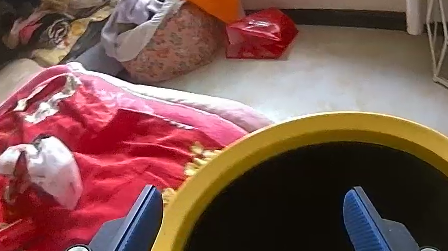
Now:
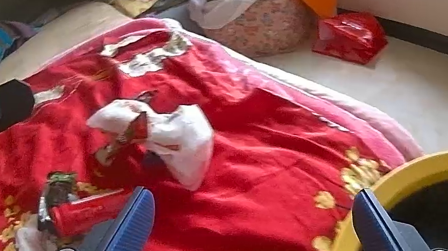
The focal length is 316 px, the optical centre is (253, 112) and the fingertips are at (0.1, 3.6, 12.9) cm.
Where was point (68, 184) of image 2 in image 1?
out of view
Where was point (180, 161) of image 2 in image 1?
[48, 186]
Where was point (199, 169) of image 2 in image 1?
[68, 190]
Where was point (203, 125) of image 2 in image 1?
[62, 152]
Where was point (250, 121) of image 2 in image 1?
[119, 140]
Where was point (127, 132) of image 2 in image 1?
[14, 172]
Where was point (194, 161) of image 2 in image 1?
[60, 183]
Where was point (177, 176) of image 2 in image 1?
[57, 200]
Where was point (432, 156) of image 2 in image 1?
[255, 133]
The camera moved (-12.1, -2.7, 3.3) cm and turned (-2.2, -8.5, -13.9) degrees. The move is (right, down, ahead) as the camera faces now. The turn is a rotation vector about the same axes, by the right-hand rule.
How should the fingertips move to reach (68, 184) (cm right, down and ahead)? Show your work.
Match in image 1: out of view, so can't triangulate
Depth by eye: about 29.3 cm
Right of the camera: about -20.1 cm
Down from the camera: about 7.9 cm
From the fingertips = (right, down, depth) - fingertips = (-20.1, 7.9, 29.3) - (0.1, 3.6, 12.9) = (-20.2, 4.3, 16.4) cm
Would closing now pinch that exact spot? no
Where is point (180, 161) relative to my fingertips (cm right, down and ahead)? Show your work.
Match in image 1: (48, 186)
Lens distortion: too large to triangulate
Depth by eye: about 27.9 cm
Right of the camera: about -6.7 cm
Down from the camera: about 4.5 cm
From the fingertips = (right, down, depth) - fingertips = (-6.7, 4.5, 27.9) - (0.1, 3.6, 12.9) = (-6.8, 0.9, 15.0) cm
Would closing now pinch that exact spot? no
